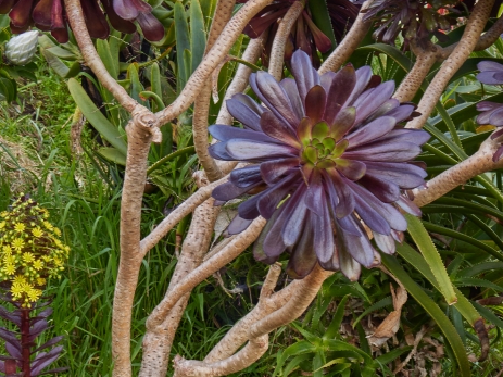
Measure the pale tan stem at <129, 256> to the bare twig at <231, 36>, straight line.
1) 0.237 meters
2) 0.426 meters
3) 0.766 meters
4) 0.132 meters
1)
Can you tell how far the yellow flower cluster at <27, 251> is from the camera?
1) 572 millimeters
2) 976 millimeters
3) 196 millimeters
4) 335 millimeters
2)
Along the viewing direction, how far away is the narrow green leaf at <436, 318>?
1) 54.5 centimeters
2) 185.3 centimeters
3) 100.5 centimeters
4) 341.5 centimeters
3)
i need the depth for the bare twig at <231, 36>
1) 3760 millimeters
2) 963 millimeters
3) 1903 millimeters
2)
